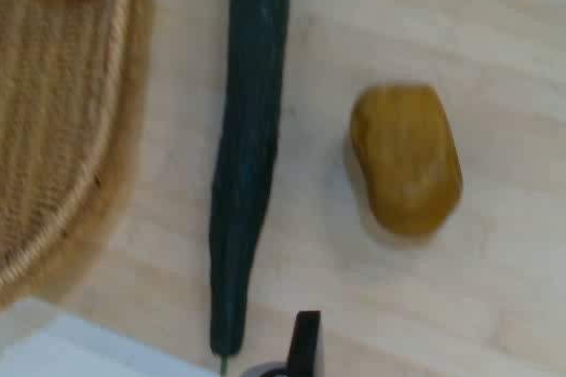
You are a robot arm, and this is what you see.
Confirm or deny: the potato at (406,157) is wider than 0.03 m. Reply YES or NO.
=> YES
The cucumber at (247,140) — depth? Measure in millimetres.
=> Around 383 mm.
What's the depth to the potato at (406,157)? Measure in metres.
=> Depth: 0.355 m.
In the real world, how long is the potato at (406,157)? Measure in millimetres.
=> Maybe 90 mm.
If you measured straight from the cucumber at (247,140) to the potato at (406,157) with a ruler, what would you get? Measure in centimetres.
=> Around 9.5 cm.
